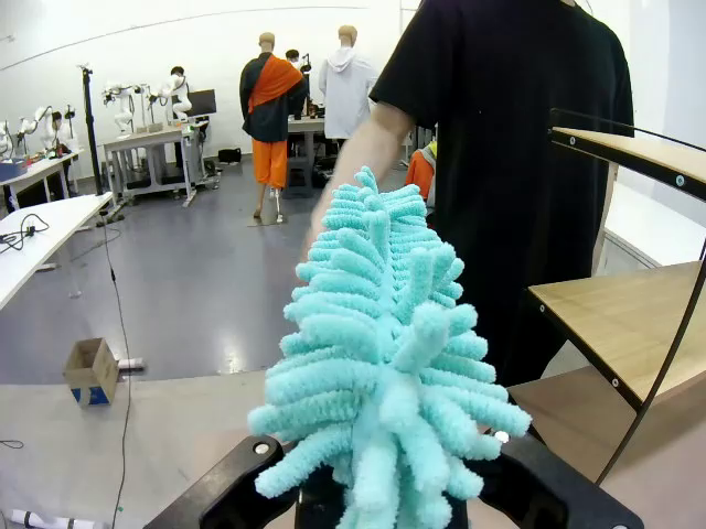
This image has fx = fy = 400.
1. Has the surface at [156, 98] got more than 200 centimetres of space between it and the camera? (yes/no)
Yes.
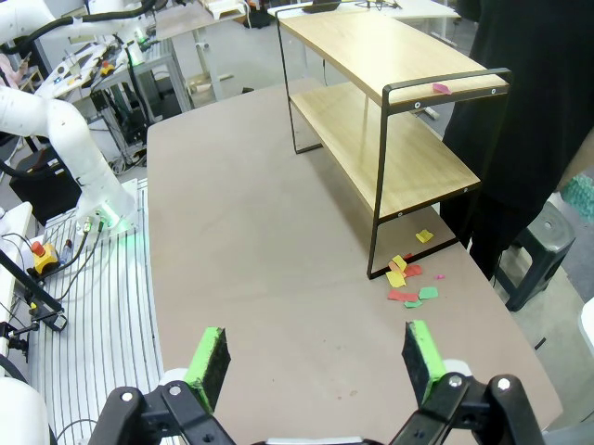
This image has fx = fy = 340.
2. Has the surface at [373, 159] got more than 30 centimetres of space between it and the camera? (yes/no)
Yes.
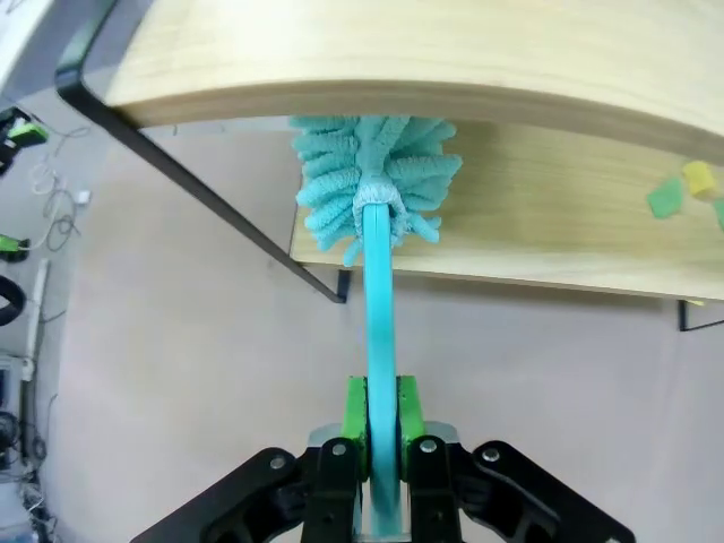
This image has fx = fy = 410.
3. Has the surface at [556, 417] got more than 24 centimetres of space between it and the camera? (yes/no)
Yes.
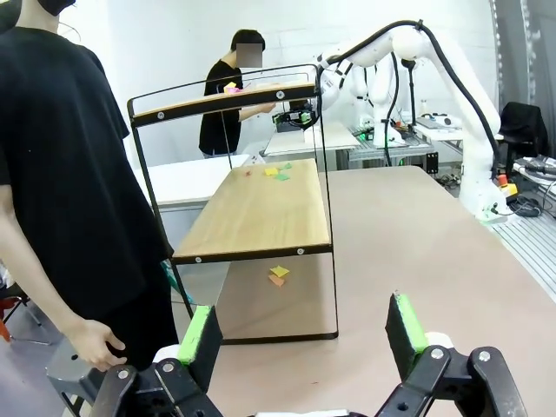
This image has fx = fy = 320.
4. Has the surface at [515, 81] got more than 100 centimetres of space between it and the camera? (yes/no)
Yes.
